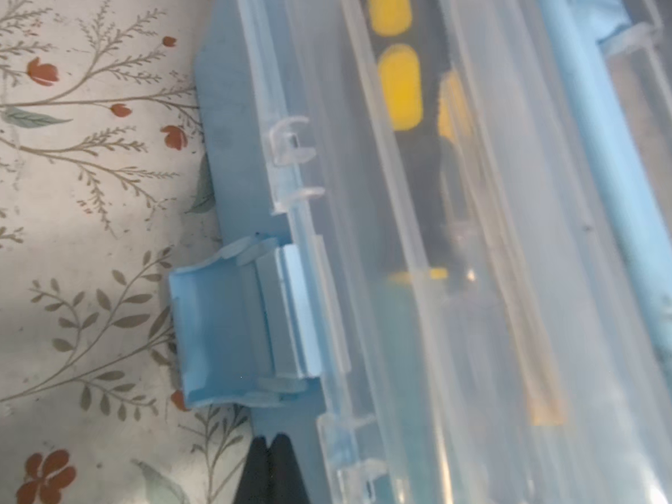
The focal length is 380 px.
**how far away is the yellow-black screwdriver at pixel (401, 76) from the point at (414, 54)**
5mm.

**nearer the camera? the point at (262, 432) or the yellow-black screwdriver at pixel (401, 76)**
The yellow-black screwdriver at pixel (401, 76).

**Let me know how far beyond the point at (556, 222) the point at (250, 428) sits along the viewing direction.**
73mm.

